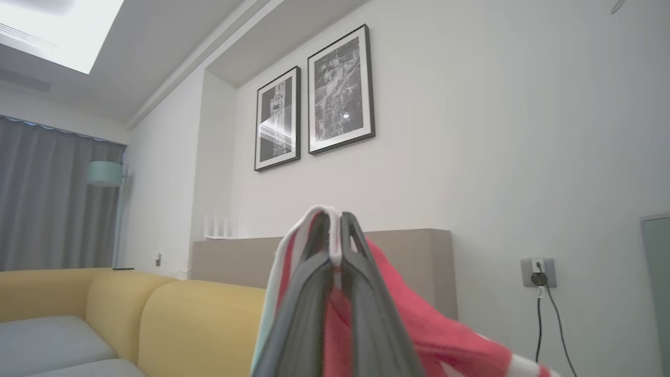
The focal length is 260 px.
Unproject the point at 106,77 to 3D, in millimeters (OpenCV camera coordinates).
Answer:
(-2018, -1078, 2158)

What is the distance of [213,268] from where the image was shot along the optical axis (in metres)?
1.331

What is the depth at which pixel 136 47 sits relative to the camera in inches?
73.73

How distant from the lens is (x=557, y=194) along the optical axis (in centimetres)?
78.6

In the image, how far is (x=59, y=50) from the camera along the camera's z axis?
1.844m

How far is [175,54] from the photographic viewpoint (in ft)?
6.448

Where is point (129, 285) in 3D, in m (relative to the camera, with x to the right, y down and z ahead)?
(-1.052, 0.443, 1.270)

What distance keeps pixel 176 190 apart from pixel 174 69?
1171mm

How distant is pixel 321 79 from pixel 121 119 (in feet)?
8.913

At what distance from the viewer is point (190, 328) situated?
81.8cm

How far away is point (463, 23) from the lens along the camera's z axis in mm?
1036

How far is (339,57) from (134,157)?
7.028 ft

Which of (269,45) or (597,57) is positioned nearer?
(597,57)

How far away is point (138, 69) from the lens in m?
2.097

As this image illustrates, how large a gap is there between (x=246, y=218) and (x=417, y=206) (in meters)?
1.093

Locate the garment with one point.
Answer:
(419,325)

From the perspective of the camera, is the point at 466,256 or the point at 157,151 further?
the point at 157,151
